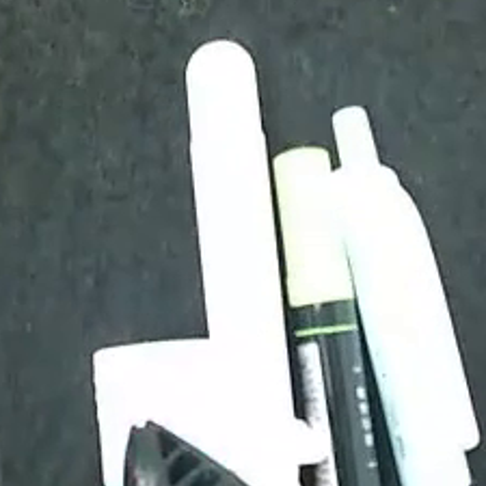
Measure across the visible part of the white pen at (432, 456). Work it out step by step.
Actual size ~ 1.3 cm
Edges: (397, 465), (475, 446)
Size in the image = sqrt((475 - 397)**2 + (465 - 446)**2) = 80 px
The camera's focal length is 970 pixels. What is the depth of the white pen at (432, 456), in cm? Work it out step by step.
Depth = focal length * actual size / size in the image = 970 * 1.3 / 80 = 15.8 cm
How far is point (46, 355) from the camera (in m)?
0.167
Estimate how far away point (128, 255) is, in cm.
16.9
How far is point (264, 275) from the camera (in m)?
0.166
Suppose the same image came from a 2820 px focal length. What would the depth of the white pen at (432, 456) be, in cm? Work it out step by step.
Depth = focal length * actual size / size in the image = 2820 * 1.3 / 80 = 45.8 cm
